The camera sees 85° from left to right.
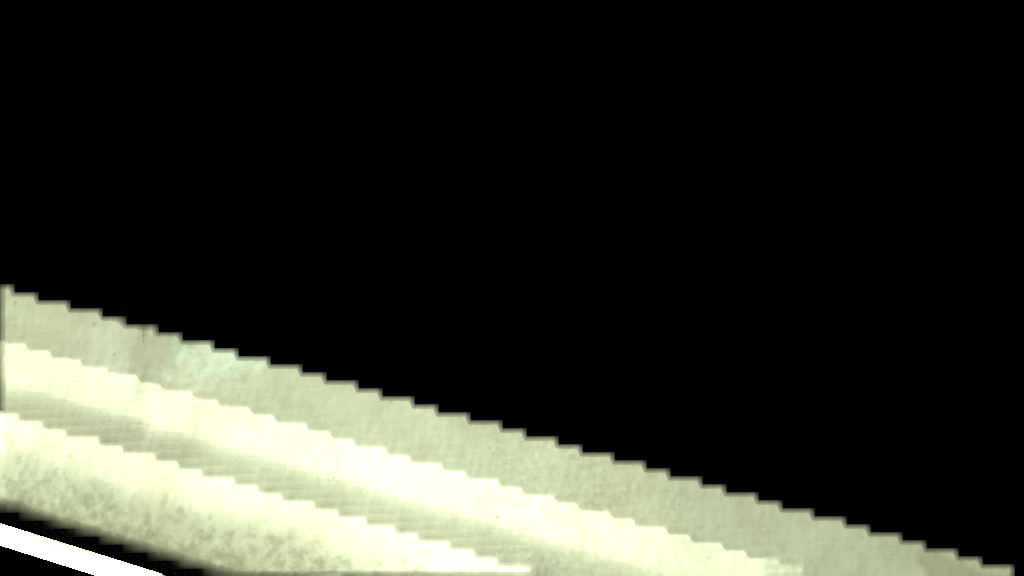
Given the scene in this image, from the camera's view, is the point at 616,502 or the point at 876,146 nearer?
the point at 616,502

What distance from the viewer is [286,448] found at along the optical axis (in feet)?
5.750

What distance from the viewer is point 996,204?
1.831 m

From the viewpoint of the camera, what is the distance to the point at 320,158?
1.920 m

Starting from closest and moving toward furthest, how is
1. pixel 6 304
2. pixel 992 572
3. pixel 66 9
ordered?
pixel 992 572, pixel 6 304, pixel 66 9

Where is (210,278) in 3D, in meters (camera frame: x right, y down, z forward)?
(-0.999, -0.031, 1.856)

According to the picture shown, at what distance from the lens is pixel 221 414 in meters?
1.776

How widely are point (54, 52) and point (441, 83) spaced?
1410 millimetres

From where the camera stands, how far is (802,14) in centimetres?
196.9

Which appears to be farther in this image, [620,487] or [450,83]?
[450,83]

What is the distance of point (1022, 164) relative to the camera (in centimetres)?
185.3

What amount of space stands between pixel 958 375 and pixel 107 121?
294.2 centimetres

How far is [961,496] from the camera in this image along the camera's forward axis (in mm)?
1677

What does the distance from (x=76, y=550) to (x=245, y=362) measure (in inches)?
28.66

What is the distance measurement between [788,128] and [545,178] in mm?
841

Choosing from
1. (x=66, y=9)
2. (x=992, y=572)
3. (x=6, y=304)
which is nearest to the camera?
(x=992, y=572)

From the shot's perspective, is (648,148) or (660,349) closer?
(660,349)

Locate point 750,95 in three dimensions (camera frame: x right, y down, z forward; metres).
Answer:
(0.818, -0.660, 1.921)

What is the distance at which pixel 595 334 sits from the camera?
1790mm

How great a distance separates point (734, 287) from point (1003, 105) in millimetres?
1128

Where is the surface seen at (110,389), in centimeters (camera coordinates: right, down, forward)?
(-129.0, 32.6, 179.9)

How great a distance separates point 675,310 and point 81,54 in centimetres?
227.5

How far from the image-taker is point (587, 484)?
67.35 inches
